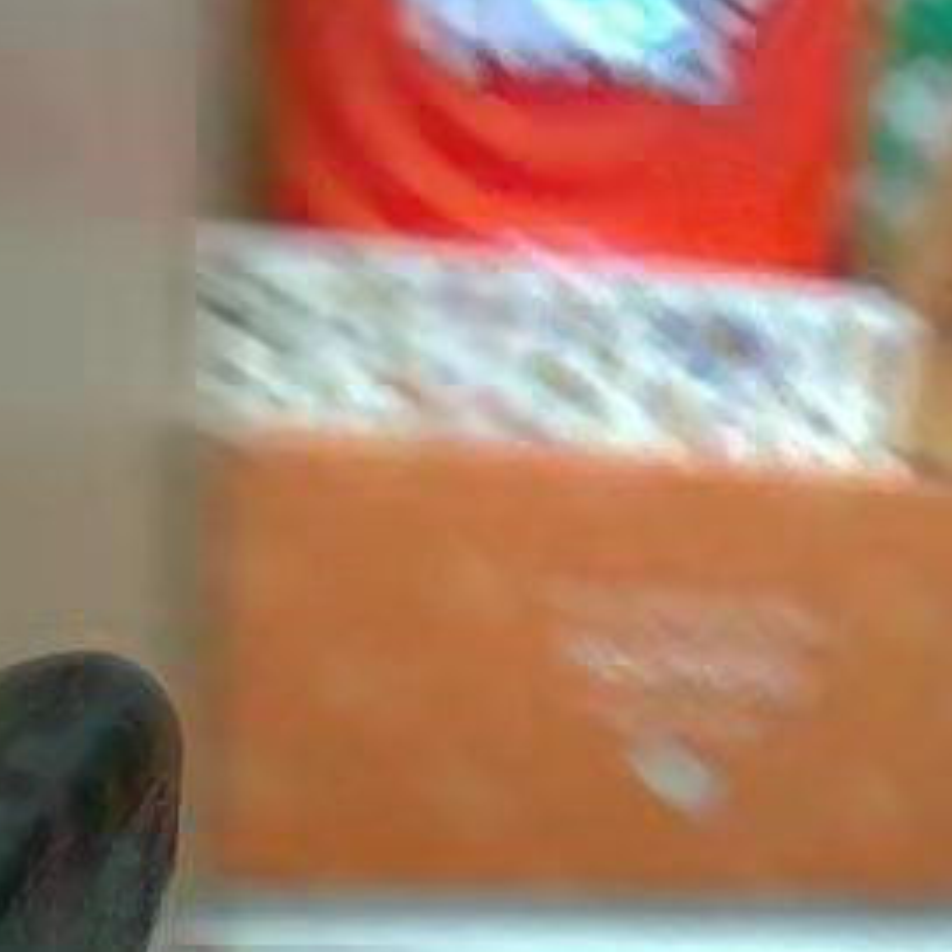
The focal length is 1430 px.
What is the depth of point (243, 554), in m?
0.40
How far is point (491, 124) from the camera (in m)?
0.47
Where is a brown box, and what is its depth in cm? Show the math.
Location: (512, 666)
Edges: (672, 895), (684, 468)
Apparent size = √((684 − 672)² + (895 − 468)²) = 427 px
Real size ≈ 13.4 cm
Depth = focal length × real size ÷ apparent size = 1430 × 13.4 ÷ 427 = 44.9 cm
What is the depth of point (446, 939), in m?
0.44
